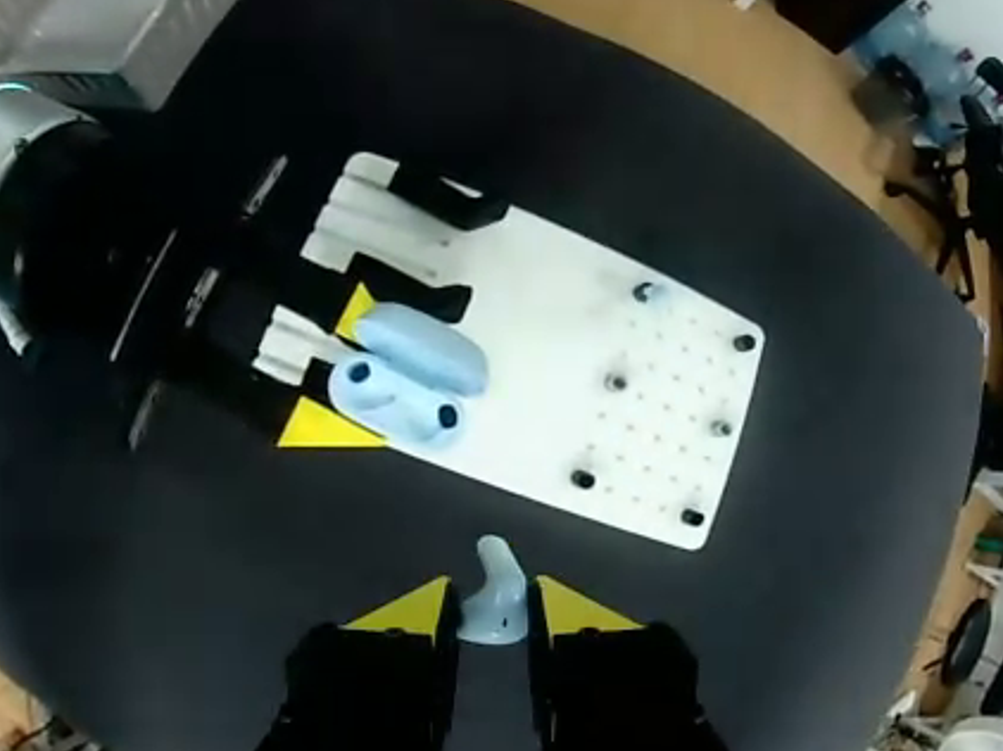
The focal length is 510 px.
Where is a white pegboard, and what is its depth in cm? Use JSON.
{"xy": [559, 322], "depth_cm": 29.4}
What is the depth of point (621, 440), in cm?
29.8
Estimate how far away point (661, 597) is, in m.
0.307
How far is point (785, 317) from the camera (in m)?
0.334
